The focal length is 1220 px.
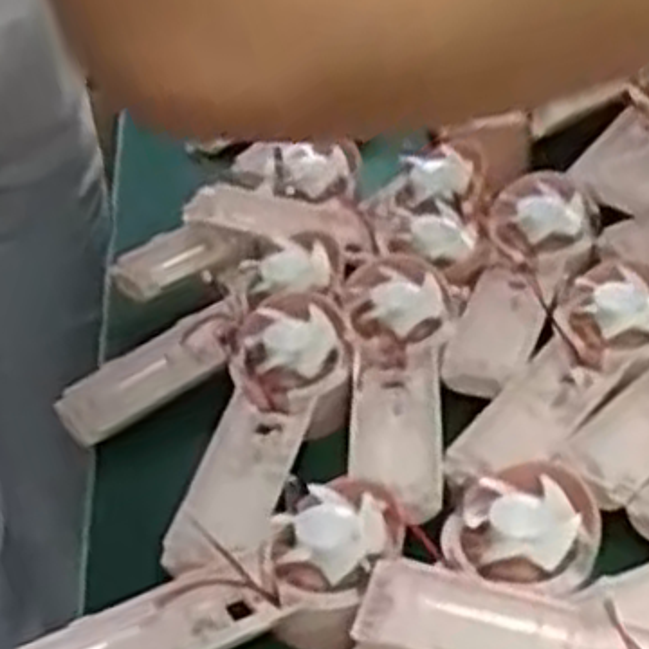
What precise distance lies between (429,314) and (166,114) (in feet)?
1.05

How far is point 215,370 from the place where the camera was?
650 mm

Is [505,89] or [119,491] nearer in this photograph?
[505,89]

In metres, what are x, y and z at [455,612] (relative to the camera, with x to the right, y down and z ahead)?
(0.052, 0.114, 0.480)

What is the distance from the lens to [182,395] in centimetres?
64.6

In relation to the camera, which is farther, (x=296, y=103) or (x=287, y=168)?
(x=287, y=168)

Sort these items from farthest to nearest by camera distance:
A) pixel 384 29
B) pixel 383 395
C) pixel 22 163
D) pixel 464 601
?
1. pixel 22 163
2. pixel 383 395
3. pixel 464 601
4. pixel 384 29

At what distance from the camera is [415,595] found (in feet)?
1.59

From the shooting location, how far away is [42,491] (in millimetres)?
805

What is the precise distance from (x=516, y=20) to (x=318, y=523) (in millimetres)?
232

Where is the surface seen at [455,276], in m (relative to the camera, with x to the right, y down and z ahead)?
(0.072, -0.026, 0.688)

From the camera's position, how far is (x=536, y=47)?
0.38m

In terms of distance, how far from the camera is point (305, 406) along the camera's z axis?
2.005 ft

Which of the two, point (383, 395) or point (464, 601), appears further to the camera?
point (383, 395)

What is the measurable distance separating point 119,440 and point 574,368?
0.24 meters

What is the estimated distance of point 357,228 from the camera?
727 mm

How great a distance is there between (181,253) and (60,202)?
0.720 feet

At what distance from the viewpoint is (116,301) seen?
0.74 meters

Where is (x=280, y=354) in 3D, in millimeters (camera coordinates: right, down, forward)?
(-22, 15, 618)

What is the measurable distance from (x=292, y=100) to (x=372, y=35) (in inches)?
1.05

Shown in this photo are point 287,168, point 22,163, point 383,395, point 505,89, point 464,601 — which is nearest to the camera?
point 505,89

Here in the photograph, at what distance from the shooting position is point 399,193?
0.77 metres

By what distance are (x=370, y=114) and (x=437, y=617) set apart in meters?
0.21
